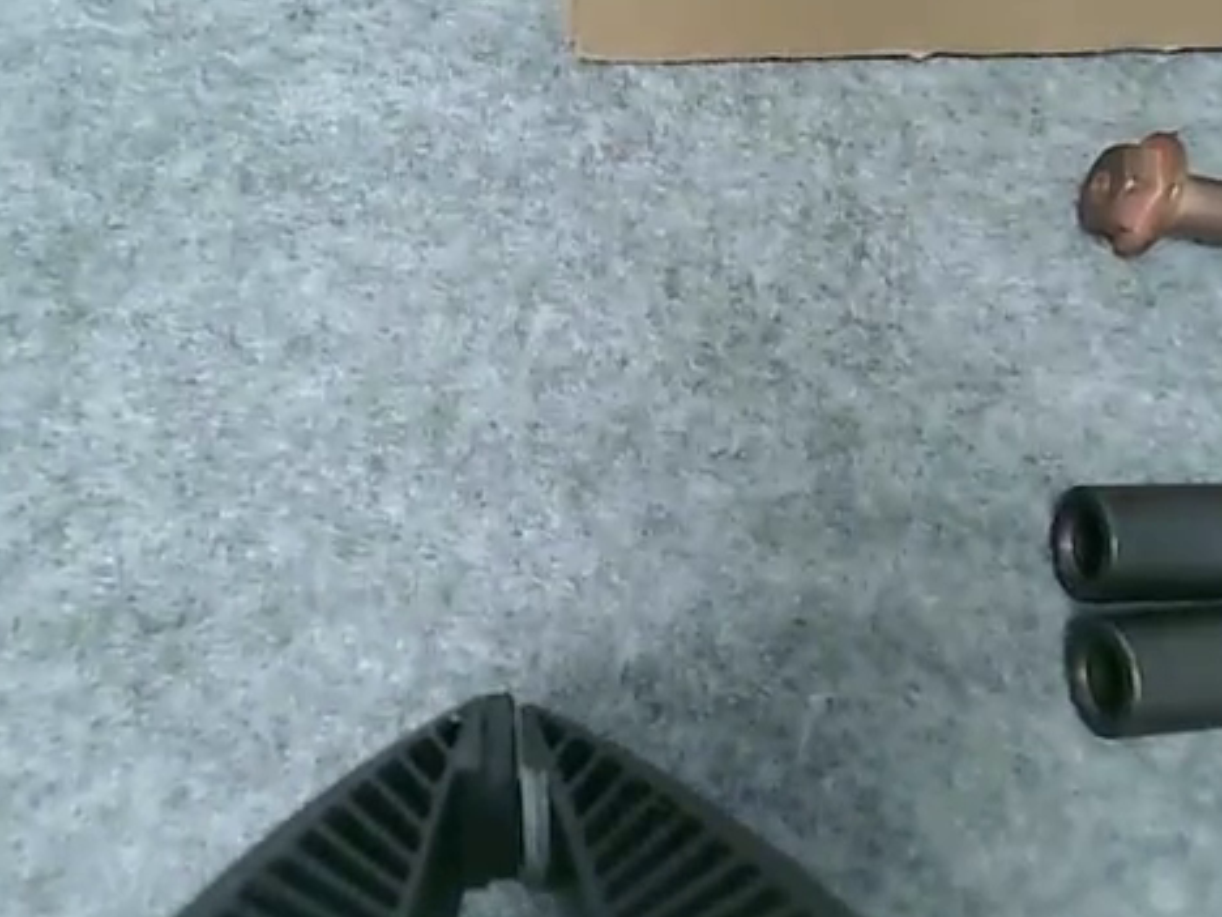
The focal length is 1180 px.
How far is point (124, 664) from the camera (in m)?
0.167
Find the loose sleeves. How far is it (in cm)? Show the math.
Location: (1189, 544)
Endpoints: (1185, 485), (1188, 600)
Size in the image = sqrt((1188 - 1185)^2 + (600 - 485)^2) = 115 px
Real size: about 1.7 cm
Distance = focal length * real size / size in the image = 1180 * 1.7 / 115 = 17.4 cm
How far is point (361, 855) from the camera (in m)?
0.102
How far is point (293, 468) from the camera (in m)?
0.181
